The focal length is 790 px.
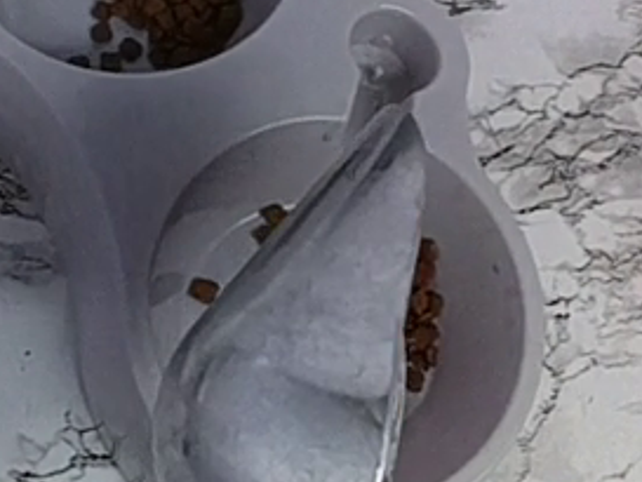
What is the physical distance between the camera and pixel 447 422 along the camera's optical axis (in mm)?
260

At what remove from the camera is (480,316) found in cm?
27.2

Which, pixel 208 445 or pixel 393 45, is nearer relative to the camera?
pixel 208 445

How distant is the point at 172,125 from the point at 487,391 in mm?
133

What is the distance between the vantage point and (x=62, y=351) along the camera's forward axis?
26.0cm

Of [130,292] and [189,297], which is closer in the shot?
[130,292]

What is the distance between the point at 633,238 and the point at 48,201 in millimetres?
250

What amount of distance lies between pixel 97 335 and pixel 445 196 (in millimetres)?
125

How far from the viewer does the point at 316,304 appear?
0.369ft

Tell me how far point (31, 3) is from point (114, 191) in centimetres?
10.9

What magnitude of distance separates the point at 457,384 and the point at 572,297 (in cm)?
8.4

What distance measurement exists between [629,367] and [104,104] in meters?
0.237

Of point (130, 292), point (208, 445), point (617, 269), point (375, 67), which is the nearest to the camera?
point (208, 445)

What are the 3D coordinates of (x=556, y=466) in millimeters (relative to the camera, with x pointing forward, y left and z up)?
(300, -93, -91)

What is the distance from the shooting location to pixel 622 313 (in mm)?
329

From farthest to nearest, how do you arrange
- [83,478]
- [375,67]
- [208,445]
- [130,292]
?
[375,67] → [83,478] → [130,292] → [208,445]

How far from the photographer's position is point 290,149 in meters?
0.262

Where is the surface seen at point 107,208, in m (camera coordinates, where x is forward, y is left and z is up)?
(0.227, 0.063, 0.009)

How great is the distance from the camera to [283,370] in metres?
0.106

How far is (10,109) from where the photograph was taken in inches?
9.55

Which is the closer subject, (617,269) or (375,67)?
(375,67)

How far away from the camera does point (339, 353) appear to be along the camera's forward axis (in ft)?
0.348

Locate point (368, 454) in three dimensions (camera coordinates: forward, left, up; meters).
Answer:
(0.098, -0.006, -0.027)
